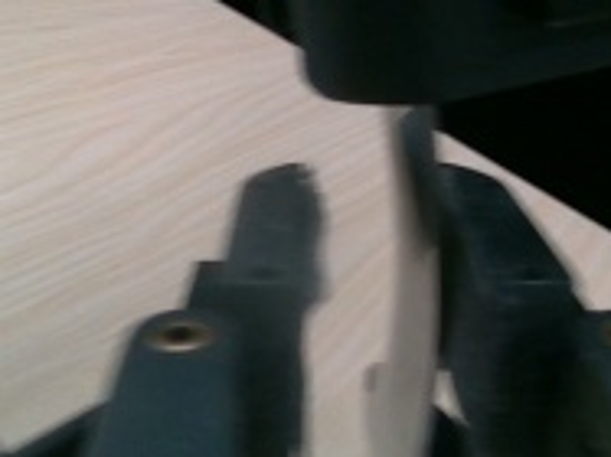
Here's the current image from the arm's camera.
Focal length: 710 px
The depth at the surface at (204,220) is 33.6 centimeters.
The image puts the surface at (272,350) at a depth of 7.9 centimeters.
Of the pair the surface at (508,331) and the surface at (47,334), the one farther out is the surface at (47,334).
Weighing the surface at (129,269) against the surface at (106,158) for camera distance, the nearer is the surface at (129,269).
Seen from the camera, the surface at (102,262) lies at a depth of 29.6 centimeters.
